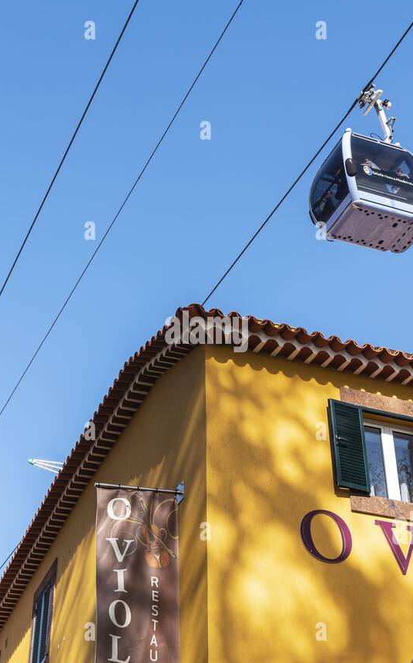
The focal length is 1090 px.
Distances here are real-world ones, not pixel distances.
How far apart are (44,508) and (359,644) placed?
555cm

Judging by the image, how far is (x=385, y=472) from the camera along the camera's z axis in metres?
11.4

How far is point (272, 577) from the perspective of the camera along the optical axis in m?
10.0

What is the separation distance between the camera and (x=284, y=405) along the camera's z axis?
11.2 metres

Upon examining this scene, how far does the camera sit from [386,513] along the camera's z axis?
10953 millimetres

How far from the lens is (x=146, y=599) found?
9706 mm

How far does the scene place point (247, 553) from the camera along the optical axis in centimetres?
1003

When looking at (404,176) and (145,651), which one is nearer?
(145,651)

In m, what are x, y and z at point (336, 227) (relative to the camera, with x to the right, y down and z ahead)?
(1.43, -1.14, 12.04)

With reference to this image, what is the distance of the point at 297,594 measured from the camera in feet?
33.0

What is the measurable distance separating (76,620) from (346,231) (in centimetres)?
545

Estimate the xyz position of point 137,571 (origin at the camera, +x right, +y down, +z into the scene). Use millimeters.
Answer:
(-624, 2173, 9792)

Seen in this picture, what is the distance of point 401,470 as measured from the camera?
37.8 feet

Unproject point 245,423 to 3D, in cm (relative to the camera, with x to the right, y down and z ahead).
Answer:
(39, 92, 1082)

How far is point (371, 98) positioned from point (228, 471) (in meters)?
5.22

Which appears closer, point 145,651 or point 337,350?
point 145,651

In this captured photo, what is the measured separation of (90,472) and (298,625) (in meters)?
4.36

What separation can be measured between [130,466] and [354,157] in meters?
4.27

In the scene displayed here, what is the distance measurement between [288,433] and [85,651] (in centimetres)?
343

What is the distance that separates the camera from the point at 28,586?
15782 millimetres
